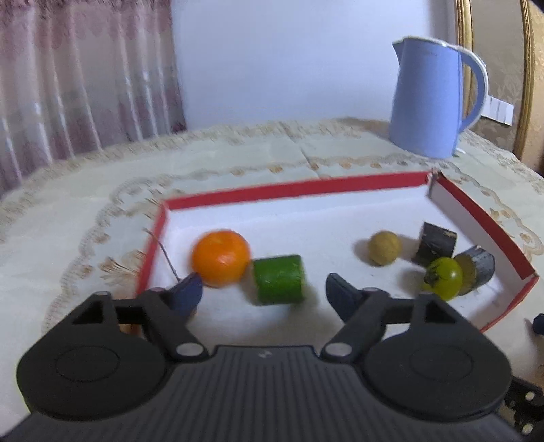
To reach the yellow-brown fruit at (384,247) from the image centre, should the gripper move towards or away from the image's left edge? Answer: away from
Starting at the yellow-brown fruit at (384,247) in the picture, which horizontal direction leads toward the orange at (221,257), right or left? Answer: left
